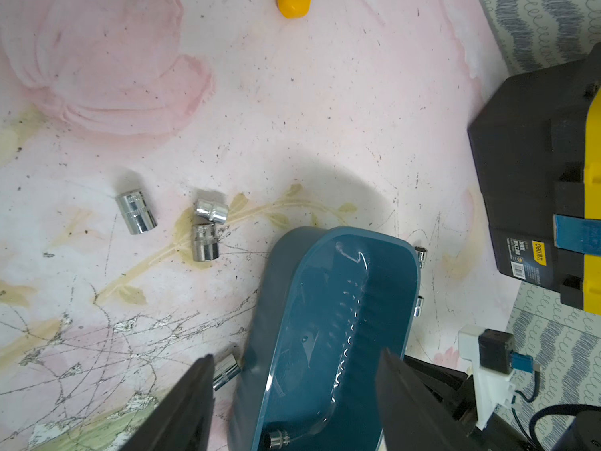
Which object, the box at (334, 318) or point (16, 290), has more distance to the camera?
The box at (334, 318), by depth.
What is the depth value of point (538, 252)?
Its depth is about 462 millimeters.
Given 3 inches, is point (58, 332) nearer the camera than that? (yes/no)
no
